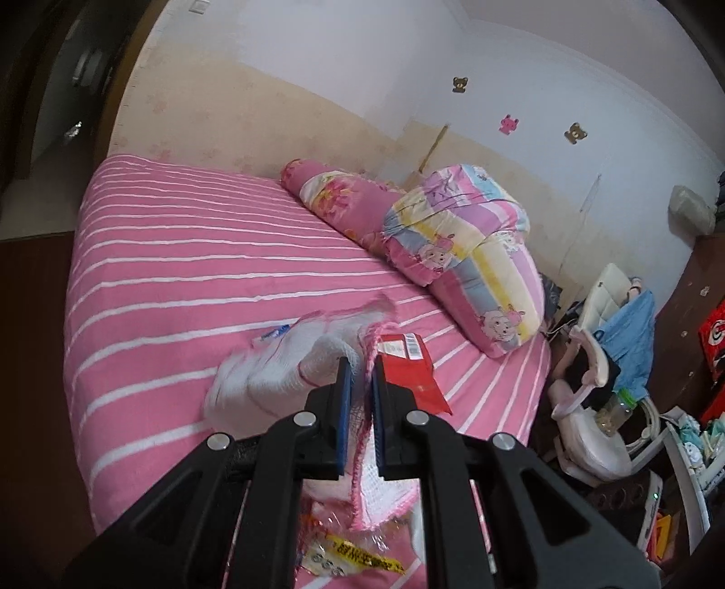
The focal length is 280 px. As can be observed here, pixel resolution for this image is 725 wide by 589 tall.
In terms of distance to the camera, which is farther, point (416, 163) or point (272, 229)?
point (416, 163)

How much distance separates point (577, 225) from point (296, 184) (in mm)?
1744

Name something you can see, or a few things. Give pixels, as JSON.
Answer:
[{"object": "pink-edged white woven cloth", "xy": [272, 367]}]

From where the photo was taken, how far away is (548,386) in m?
1.03

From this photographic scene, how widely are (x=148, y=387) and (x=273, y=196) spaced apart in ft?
3.15

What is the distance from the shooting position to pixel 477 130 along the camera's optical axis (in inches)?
68.39

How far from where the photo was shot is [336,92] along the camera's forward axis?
1.46 meters

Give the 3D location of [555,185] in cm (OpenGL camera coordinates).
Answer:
(133.4, 75.2, -145.6)

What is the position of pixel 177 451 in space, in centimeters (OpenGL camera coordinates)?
(-18.3, -15.5, -20.3)

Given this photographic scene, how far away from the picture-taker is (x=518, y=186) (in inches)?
64.04

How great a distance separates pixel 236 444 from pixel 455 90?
257.9cm

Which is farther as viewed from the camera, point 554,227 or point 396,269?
point 554,227

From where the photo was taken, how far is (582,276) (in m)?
1.42

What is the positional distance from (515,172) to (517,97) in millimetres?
670

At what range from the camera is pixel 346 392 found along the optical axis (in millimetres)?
97

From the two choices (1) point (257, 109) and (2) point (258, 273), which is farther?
(1) point (257, 109)

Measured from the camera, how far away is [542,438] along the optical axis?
1007mm

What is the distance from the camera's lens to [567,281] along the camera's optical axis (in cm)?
148.8
